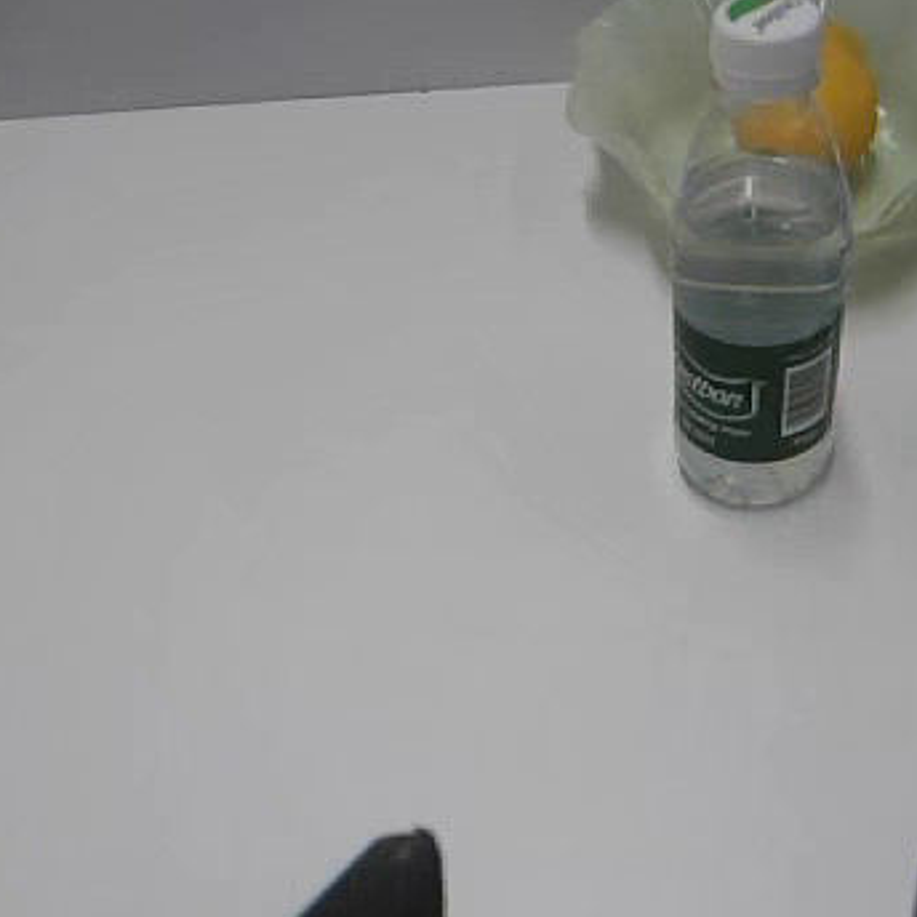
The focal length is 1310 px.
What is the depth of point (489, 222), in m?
0.607
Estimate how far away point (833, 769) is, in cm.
40.5
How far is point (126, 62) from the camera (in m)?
0.660
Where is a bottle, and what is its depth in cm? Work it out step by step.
Location: (761, 235)
Opposite edges: (673, 249), (849, 249)
Span in pixels = 849 − 673 = 176 px
Real span ≈ 5.5 cm
Depth = focal length × real span / span in pixels = 1310 × 5.5 / 176 = 40.9 cm
